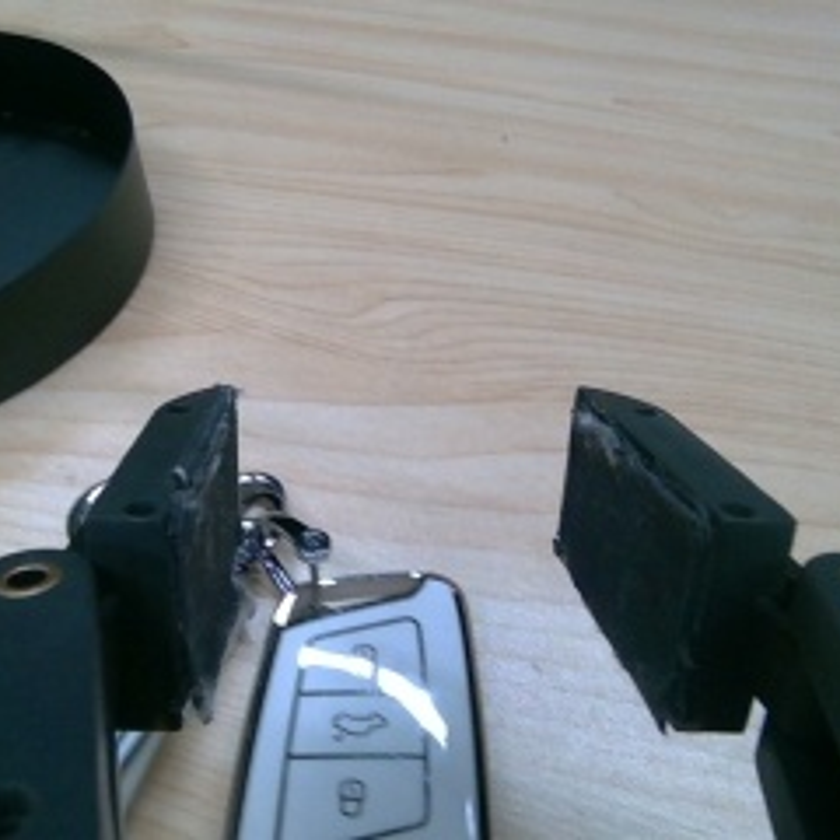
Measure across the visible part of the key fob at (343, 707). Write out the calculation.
Real span ~ 3.6 cm
Endpoints: (253, 707), (474, 707)
Apparent span = 474 - 253 = 221 px
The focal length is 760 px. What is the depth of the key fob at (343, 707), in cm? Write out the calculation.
Distance = focal length * real span / apparent span = 760 * 3.6 / 221 = 12.4 cm
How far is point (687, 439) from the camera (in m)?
0.09
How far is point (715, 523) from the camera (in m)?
0.07
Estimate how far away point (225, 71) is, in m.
0.30
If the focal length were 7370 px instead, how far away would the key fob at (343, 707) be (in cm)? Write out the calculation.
Distance = focal length * real span / apparent span = 7370 * 3.6 / 221 = 120.1 cm
